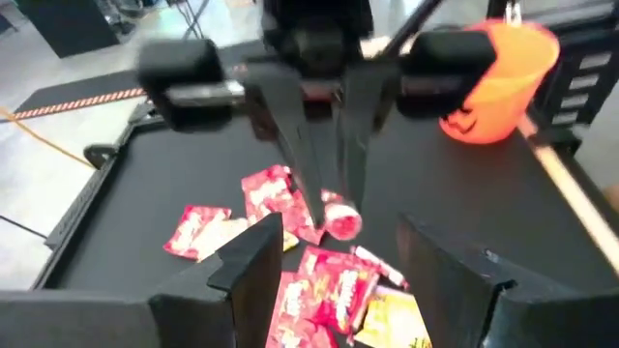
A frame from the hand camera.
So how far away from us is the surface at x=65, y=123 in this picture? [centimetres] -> Around 254.1cm.
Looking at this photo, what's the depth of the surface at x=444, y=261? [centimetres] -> Around 7.5cm.
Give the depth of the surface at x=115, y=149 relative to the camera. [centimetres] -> Around 61.4cm.
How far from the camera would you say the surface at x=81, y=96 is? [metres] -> Around 2.795m.
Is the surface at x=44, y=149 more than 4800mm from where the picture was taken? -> Nope.
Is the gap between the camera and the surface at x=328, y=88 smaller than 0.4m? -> Yep.
